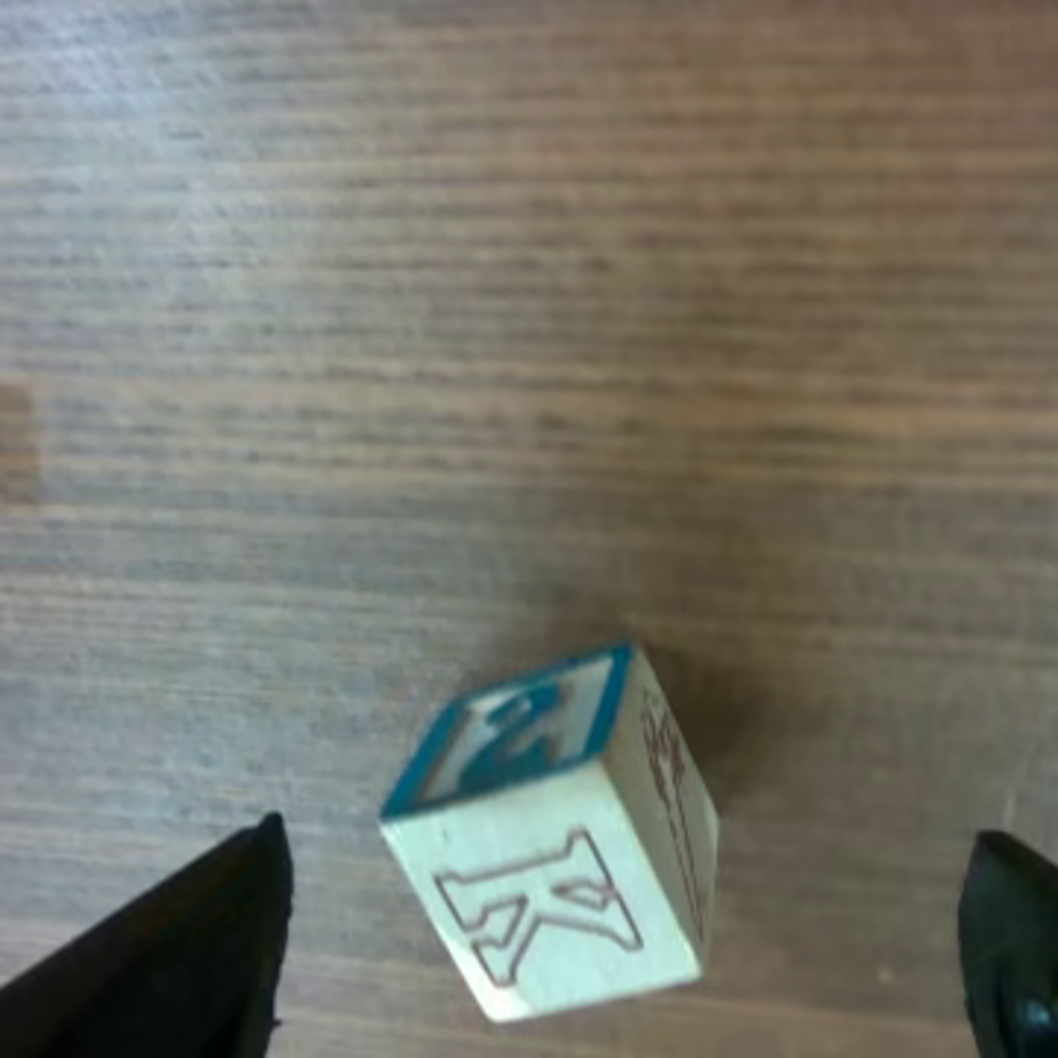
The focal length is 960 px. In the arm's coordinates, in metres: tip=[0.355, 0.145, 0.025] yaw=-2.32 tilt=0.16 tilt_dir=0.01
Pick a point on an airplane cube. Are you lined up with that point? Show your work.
Airplane cube: pixel (548, 818)
Spot straight below the gripper: (628, 851)
Gap right in the image ≈ -0.008 m
Gap up in the image ≈ 0.003 m
Image right, in the arm's axes = (cos(yaw), sin(yaw)) = (cos(-2.32), sin(-2.32)) = (-0.681, -0.732)
Image up, in the arm's axes = (-sin(yaw), cos(yaw)) = (0.732, -0.681)
Move = gap right · image right + gap up · image up = -0.008 · (-0.681, -0.732) + 0.003 · (0.732, -0.681) = (0.008, 0.004) m
Target = tip + move = (0.355, 0.145) + (0.008, 0.004) = (0.363, 0.149) m
Distance to move = √(0.008² + 0.004²) = 0.009 m
Lined up (within 0.02 m)? 0.009 < 0.02, so yes
